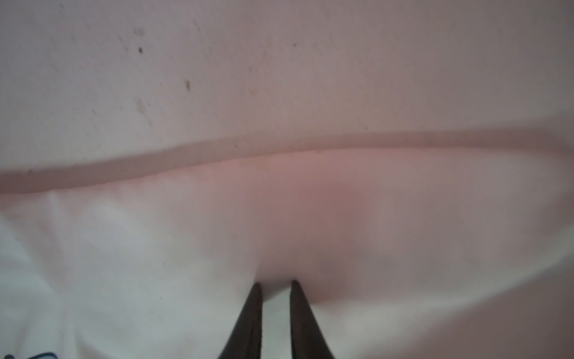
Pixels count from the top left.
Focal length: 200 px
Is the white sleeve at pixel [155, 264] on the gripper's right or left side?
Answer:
left
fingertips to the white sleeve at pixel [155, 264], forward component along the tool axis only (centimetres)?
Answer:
0.8 centimeters
